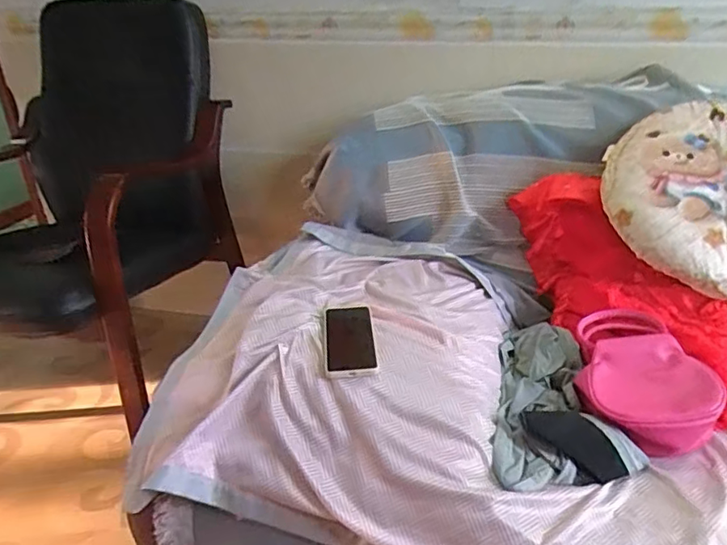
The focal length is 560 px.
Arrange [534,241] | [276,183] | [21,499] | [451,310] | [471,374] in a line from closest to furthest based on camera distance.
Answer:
[471,374], [451,310], [534,241], [21,499], [276,183]

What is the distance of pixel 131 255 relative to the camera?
1370mm

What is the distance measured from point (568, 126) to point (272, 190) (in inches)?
36.68

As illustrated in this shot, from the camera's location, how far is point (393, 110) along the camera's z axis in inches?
48.47

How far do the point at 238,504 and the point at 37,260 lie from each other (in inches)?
36.61

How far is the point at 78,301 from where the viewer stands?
117.6 centimetres

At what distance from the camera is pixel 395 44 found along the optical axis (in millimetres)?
1362

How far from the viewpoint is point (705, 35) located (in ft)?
3.719

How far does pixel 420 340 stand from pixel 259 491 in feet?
1.004

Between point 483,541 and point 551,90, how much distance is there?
2.995 ft

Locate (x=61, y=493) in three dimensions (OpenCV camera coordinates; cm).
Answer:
(-64.4, 47.4, 124.4)

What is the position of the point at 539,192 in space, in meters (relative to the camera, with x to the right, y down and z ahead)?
(0.349, -0.159, 1.075)

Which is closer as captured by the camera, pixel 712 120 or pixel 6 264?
pixel 712 120

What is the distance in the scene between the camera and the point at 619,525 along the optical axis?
0.667 m

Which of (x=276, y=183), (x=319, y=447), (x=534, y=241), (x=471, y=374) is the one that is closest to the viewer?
(x=319, y=447)

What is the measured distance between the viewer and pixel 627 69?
1185 mm

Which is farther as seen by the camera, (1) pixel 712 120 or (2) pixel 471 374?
(1) pixel 712 120

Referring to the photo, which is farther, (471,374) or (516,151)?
(516,151)

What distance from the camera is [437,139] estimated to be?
1146mm

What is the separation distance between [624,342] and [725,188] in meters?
0.333

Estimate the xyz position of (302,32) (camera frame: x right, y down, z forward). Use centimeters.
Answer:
(-15.0, -59.2, 138.8)

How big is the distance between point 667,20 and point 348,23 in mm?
728

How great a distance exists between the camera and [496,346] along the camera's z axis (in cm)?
91.4
